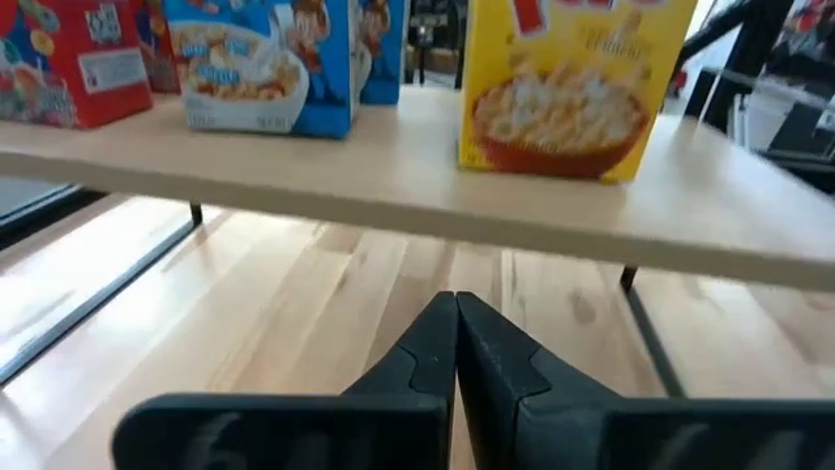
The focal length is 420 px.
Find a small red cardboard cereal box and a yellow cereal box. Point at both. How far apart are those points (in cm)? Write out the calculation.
Small red cardboard cereal box: at (151, 20), depth ≈ 22.6 cm
Yellow cereal box: at (572, 58), depth ≈ 14.4 cm
Offset in the image plane ≈ 20.5 cm
Depth offset = 22.6 - 14.4 = 8.2 cm
Straight-line distance = √(offset in the image plane² + depth offset²) = √(20.5² + 8.2²) = 22.1 cm
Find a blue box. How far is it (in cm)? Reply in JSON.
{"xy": [372, 38], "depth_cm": 23.0}
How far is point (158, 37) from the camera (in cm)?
22.6
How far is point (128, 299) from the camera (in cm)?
30.7
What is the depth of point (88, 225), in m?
0.385
